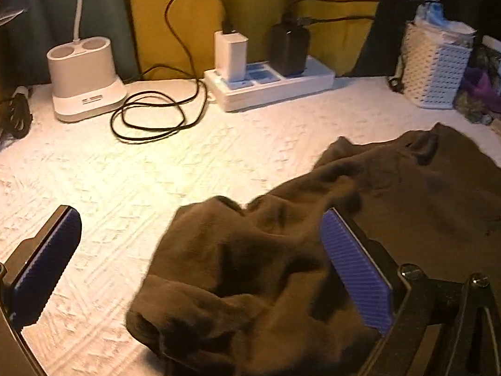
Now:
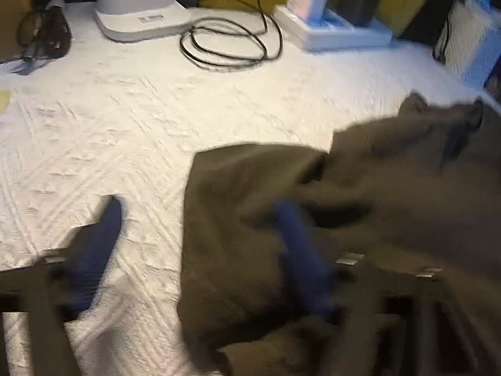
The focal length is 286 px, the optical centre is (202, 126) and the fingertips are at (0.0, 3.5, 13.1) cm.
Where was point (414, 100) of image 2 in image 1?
[336, 147]
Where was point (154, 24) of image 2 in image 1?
[93, 105]
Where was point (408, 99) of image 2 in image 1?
[330, 146]
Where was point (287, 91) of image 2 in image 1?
[192, 157]
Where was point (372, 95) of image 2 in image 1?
[289, 148]
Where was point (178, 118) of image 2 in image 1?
[92, 188]
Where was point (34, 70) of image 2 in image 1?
[2, 148]
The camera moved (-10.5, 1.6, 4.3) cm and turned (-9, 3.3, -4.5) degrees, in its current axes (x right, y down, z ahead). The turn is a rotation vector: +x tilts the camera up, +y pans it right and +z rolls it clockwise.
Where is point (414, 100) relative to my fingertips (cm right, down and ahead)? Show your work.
Same point in image 1: (336, 147)
Lens distortion: too large to triangulate
Estimated depth ~ 24.4 cm
Right of the camera ~ 22.8 cm
Down from the camera ~ -2.8 cm
From the fingertips = (right, down, depth) - fingertips = (22.8, -2.8, 24.4) - (0.0, 3.5, 13.1) = (22.8, -6.3, 11.3) cm
Is that point where the fingertips would close? no
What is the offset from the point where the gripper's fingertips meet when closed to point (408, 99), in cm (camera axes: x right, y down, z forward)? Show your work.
Same point in image 1: (330, 146)
Lens distortion: too large to triangulate
Estimated depth ~ 25.2 cm
Right of the camera ~ 22.5 cm
Down from the camera ~ -3.0 cm
From the fingertips = (right, down, depth) - fingertips = (22.5, -3.0, 25.2) - (0.0, 3.5, 13.1) = (22.5, -6.5, 12.1) cm
Is that point where the fingertips would close? no
